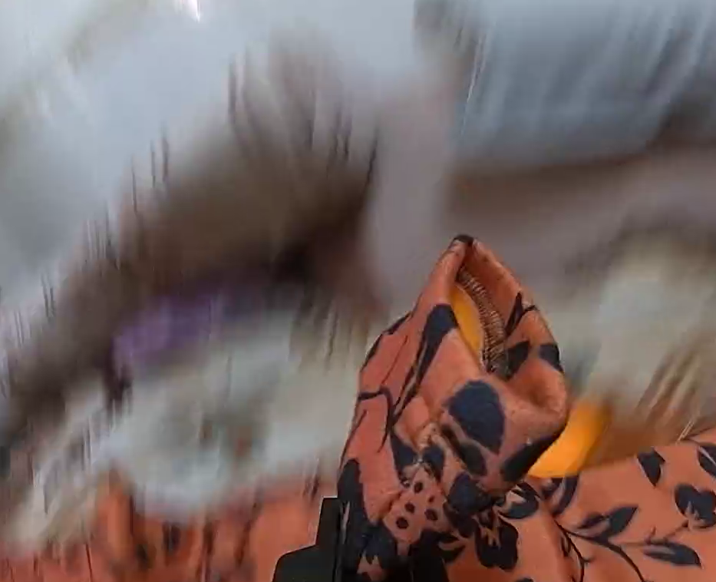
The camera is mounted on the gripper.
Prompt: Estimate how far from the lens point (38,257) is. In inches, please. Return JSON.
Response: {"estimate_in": 36.9}

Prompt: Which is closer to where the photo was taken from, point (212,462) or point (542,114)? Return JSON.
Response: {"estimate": "point (542,114)"}

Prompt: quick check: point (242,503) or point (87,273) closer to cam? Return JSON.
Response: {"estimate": "point (242,503)"}

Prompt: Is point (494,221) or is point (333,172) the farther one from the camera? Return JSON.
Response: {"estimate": "point (494,221)"}

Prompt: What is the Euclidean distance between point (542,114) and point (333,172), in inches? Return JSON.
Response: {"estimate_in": 6.7}

